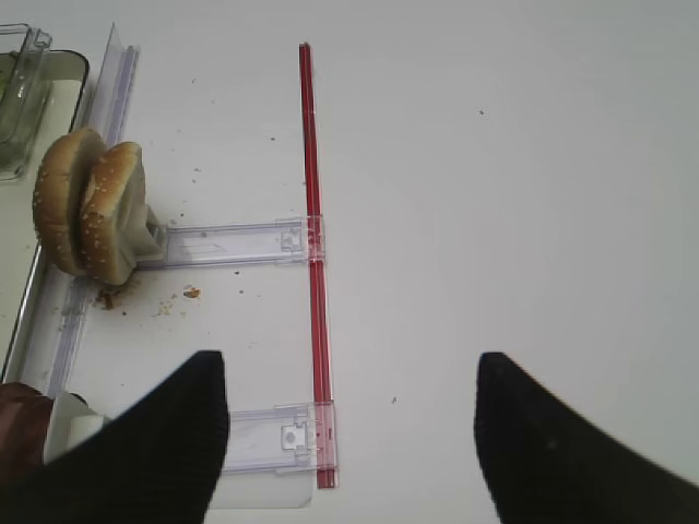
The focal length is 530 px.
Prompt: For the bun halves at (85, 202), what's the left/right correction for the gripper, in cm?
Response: left by 13.2 centimetres

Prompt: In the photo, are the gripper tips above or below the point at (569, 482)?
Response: above

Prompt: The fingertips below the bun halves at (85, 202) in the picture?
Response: yes

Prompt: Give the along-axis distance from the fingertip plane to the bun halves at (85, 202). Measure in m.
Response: 0.159 metres

